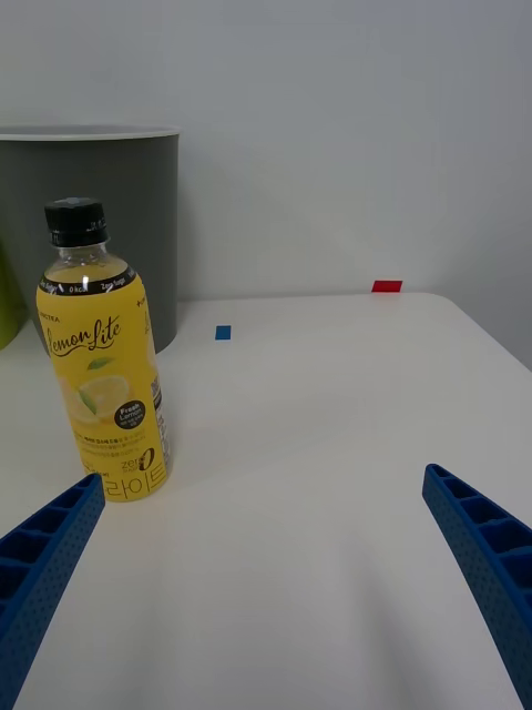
Query: Would the bottle at pixel column 99, row 377 go between two walls 100 millimetres apart?
Result: yes
Query: Need depth of the bottle at pixel column 99, row 377 from the camera. [mm]
Result: 257 millimetres or so.
Query: What's the biggest dimension of the bottle at pixel column 99, row 377? [mm]
Result: It's 205 millimetres long.
